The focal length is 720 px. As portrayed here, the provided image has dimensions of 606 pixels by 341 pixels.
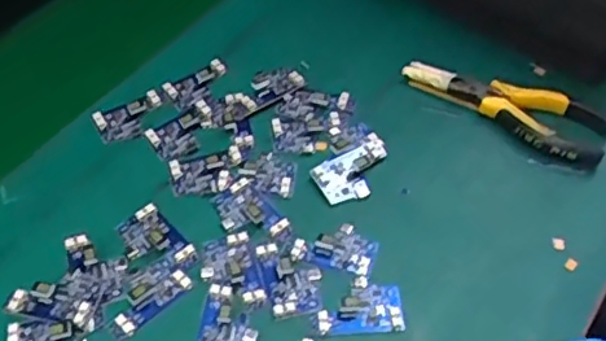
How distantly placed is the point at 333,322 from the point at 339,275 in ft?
0.116

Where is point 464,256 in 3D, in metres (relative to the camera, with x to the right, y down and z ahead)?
(0.109, 0.058, 0.490)

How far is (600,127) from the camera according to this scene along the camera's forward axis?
56.1 cm

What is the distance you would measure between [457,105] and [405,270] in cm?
16.4

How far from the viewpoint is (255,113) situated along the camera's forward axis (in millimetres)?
568

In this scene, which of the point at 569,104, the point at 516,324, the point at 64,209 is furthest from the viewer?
the point at 569,104

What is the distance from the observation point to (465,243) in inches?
19.52

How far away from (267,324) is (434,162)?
179mm

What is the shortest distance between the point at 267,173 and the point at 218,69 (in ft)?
0.374

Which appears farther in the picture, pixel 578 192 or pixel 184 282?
pixel 578 192

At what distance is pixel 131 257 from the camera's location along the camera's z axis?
0.484 m

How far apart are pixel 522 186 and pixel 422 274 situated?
11.0 cm

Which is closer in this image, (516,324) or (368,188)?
(516,324)

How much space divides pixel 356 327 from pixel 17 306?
0.214m

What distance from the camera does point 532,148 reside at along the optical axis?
0.546 meters

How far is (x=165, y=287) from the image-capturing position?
46.9 centimetres

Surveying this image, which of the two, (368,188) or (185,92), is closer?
(368,188)

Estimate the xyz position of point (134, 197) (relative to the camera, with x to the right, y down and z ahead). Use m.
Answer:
(-0.120, 0.019, 0.514)

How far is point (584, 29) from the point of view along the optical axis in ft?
1.839

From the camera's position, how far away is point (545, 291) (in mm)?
476

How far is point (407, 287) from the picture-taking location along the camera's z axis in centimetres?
47.2

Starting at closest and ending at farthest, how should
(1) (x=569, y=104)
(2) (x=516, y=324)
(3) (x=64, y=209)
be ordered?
1. (2) (x=516, y=324)
2. (3) (x=64, y=209)
3. (1) (x=569, y=104)

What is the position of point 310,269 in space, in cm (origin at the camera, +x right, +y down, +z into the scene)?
(0.5, 6.5, 48.1)
